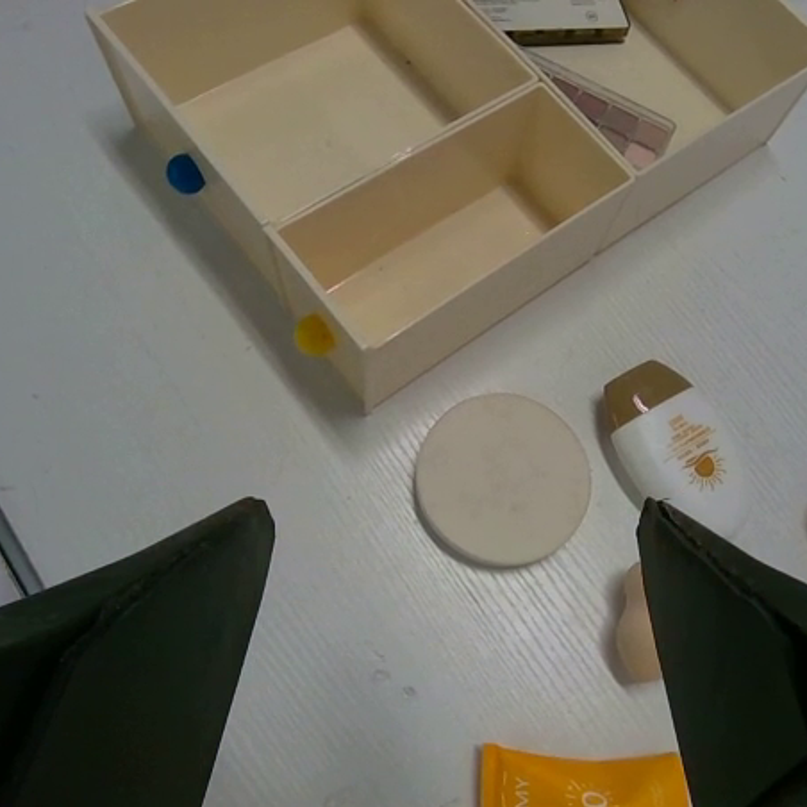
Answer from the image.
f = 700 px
If a printer prints this photo starting from its bottom edge, which of the orange tube or the multicoloured palette gets printed first? the orange tube
To centre the orange tube in the next shot, should the wrist yaw right or left? right
Suppose the photo fades out column by column, beginning on the right. Is the orange tube gone before the middle of the picture? yes
Should a planner that only sees the left half of the picture be able to grasp the multicoloured palette? no
Which half of the photo could be discarded by mistake without losing the brown cap near (652,382), right or left? left
Which direction of camera yaw, right or left, would take the multicoloured palette farther from the middle of the image? left
